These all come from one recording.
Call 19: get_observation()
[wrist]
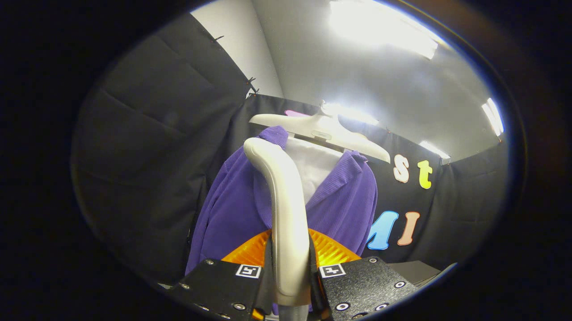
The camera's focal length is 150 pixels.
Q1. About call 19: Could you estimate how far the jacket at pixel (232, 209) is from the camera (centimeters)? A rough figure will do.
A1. 25

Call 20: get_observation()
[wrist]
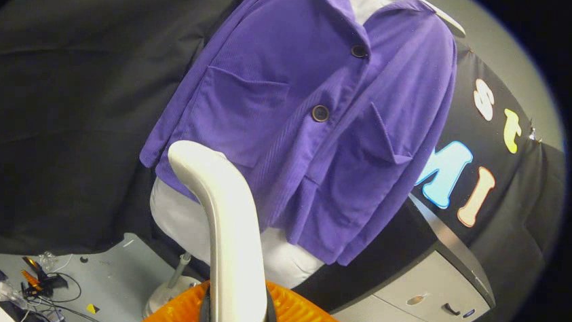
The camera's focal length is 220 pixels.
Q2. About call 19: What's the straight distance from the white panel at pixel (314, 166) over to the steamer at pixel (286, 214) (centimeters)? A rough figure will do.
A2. 20

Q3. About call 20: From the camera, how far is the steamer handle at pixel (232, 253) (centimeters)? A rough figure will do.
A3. 11

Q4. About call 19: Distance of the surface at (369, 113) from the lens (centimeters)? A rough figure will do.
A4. 255

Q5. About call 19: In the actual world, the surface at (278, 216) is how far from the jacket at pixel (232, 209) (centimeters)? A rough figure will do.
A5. 18

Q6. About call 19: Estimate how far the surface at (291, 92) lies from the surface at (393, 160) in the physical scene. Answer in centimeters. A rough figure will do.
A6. 292

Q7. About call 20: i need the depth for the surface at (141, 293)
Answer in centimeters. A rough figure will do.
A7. 75

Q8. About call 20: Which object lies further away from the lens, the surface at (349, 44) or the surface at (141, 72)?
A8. surface at (141, 72)

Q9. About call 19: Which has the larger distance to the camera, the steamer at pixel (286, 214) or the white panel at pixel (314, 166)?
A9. white panel

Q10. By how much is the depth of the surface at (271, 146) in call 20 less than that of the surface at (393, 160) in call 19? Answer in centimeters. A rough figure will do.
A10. 59

